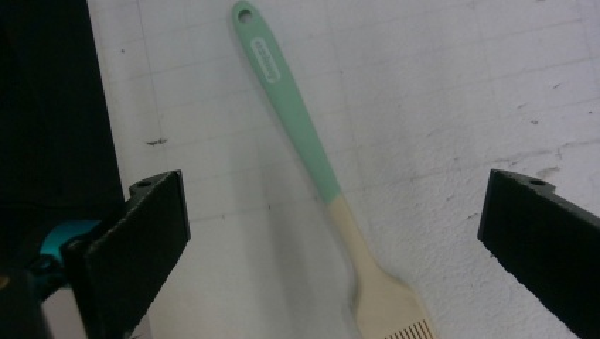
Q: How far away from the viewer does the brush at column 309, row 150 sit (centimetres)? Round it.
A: That's 15 centimetres.
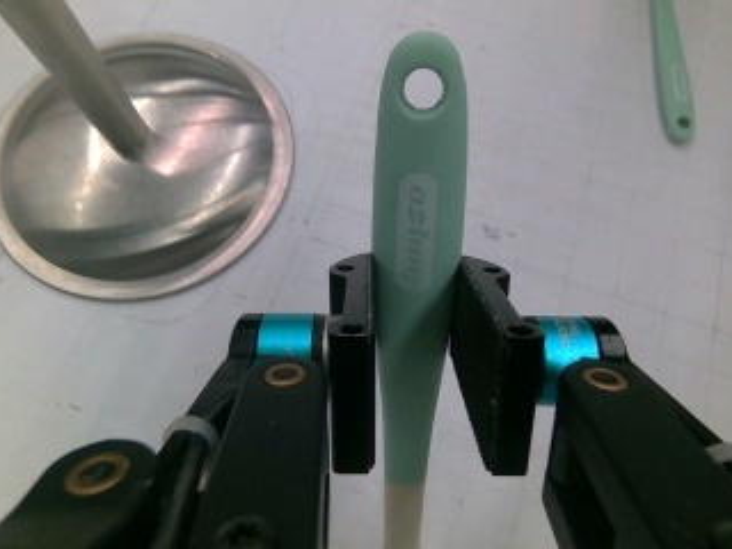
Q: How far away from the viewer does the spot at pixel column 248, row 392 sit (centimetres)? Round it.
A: That's 6 centimetres.
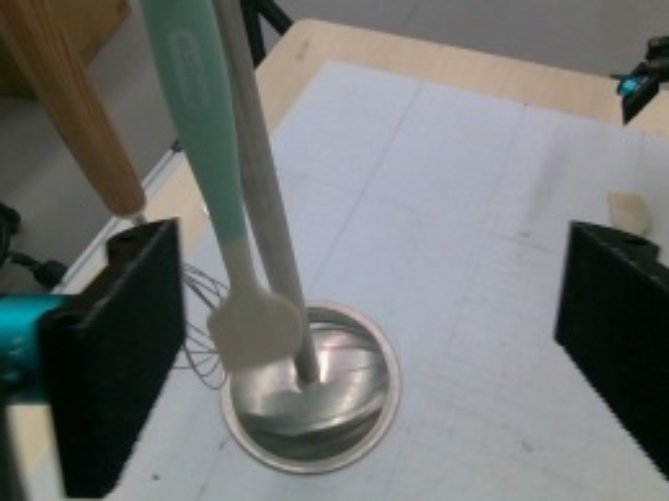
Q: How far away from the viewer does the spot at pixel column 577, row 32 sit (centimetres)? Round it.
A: That's 170 centimetres.
